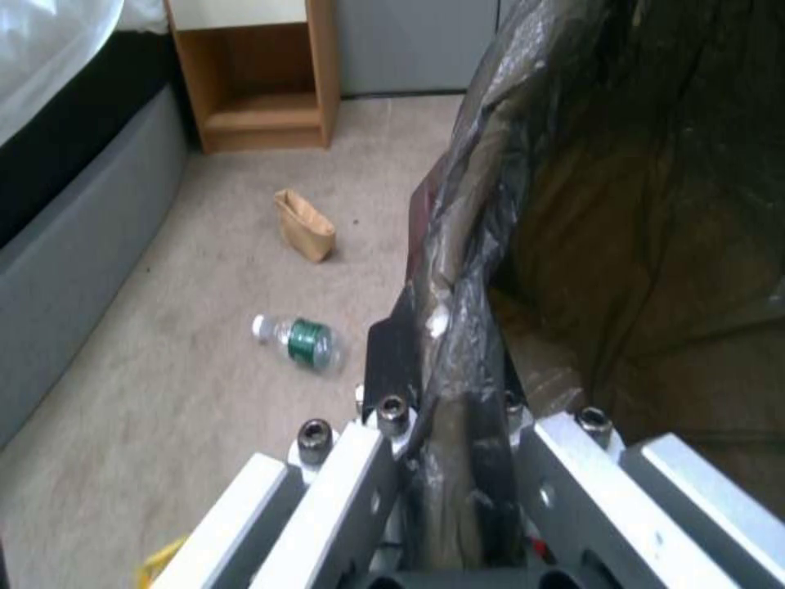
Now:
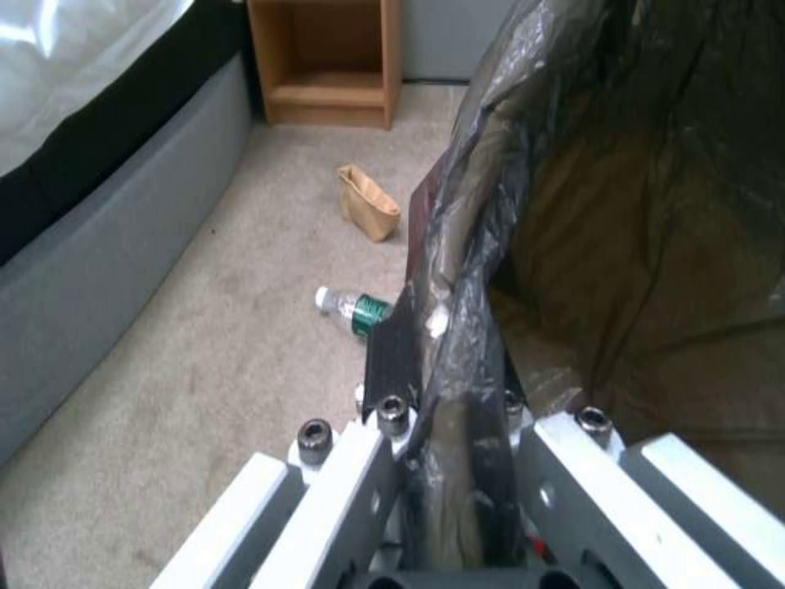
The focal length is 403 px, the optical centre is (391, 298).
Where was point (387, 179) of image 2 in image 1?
[325, 199]
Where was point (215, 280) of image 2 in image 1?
[150, 321]
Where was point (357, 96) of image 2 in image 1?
[294, 117]
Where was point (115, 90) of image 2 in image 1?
[23, 138]
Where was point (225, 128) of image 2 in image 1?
[155, 164]
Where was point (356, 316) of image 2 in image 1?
[291, 341]
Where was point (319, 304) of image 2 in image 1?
[256, 333]
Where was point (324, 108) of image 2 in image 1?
[261, 132]
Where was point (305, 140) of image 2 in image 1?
[243, 166]
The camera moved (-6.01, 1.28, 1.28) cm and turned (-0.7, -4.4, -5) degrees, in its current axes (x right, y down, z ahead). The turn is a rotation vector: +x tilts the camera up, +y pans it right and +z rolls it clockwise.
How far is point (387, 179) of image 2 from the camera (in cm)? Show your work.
Same point in image 1: (325, 199)
Lens distortion: small, but non-square pixels can throw off triangulation
Depth by eye ≈ 102.6 cm
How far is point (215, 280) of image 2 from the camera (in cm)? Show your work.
Same point in image 1: (150, 321)
Lens distortion: small
With the camera's turn undone = (150, 321) rotated by (0.7, 4.4, 5) degrees = (189, 296)
Disparity in x = 189 - 215 = -26 px
Pixels from centre = 189 - 391 = -202 px
Depth = (focal length × move right - pixels from centre × move ahead) / disparity = (403 × (-6.01) - (-202) × 1.28) / (-26) = (-2422.03 - (-258.56)) / (-26) = -2163.47 / (-26) = 83.2 cm
